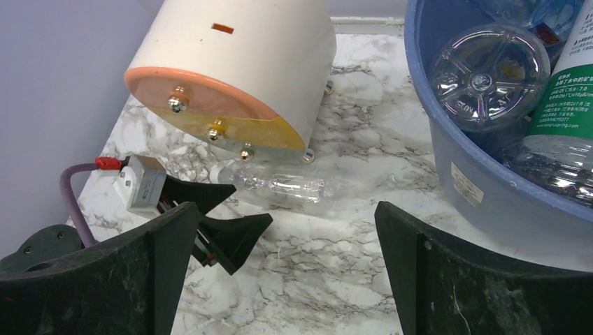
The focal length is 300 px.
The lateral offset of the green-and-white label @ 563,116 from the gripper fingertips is 14.0 centimetres right.
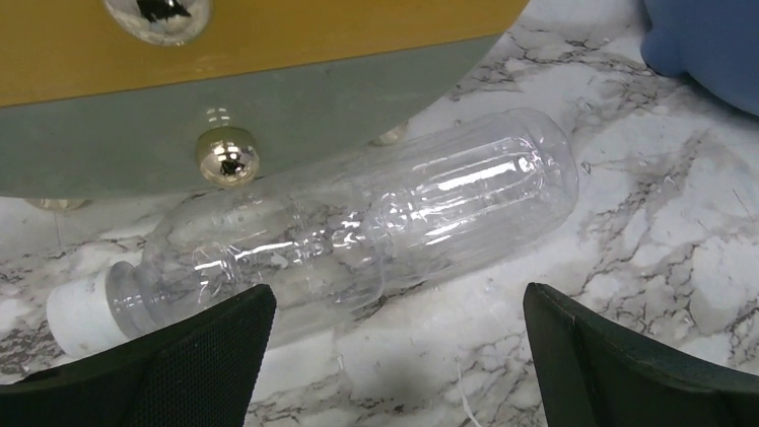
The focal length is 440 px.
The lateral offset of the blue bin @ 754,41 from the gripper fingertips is 19.5 centimetres right.
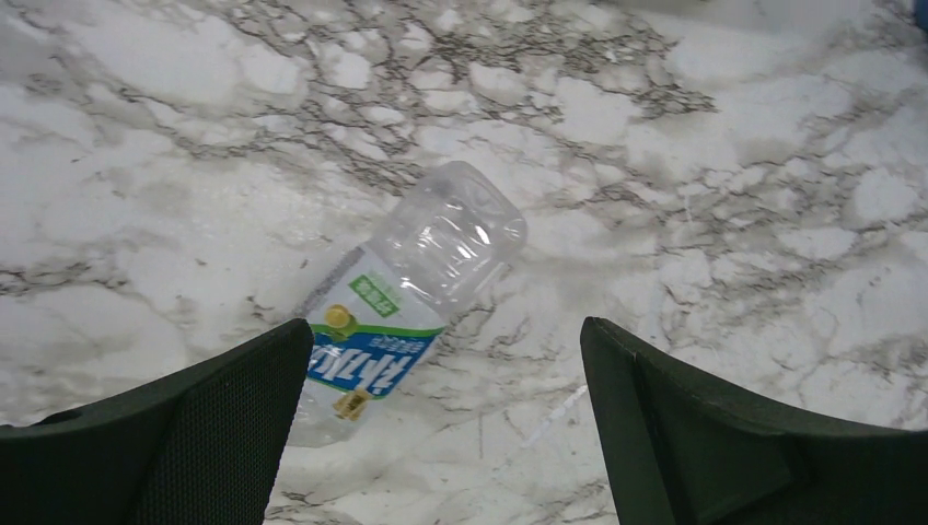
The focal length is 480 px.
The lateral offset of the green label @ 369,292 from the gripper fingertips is 3.9 centimetres left.
